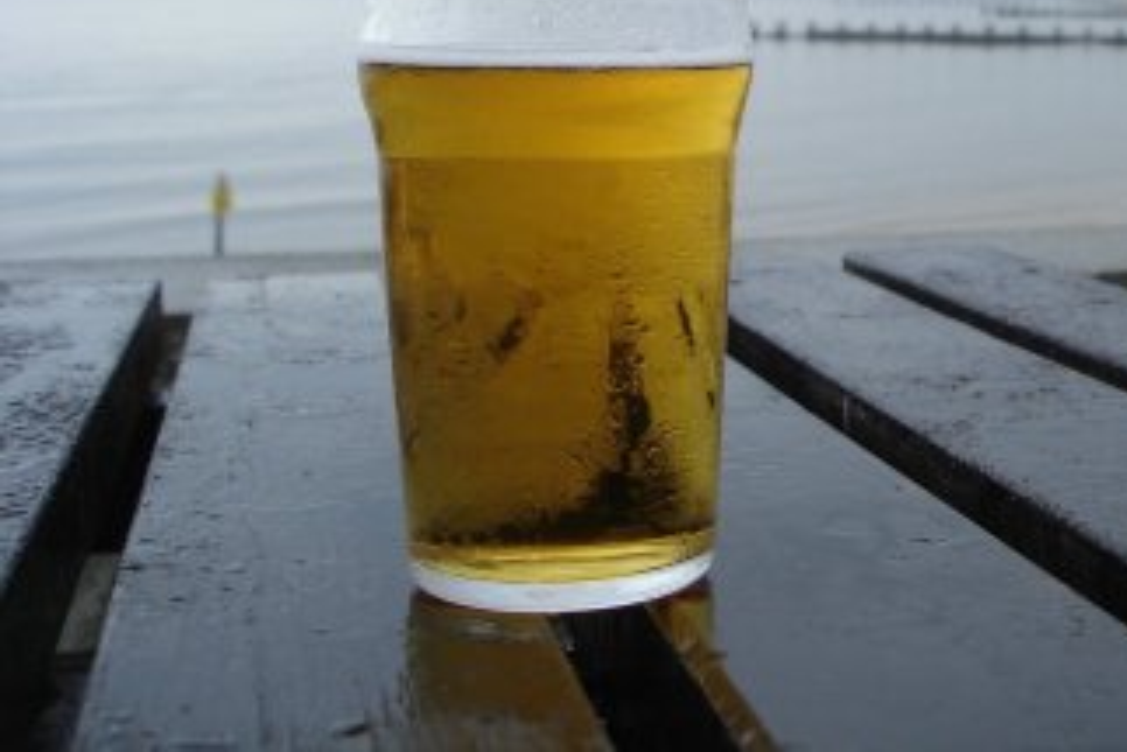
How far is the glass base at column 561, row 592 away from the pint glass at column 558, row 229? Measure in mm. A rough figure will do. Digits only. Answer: 77
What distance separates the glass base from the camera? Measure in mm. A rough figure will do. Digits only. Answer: 551
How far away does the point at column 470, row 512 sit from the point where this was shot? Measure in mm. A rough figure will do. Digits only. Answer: 556
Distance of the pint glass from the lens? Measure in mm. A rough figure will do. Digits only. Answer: 560
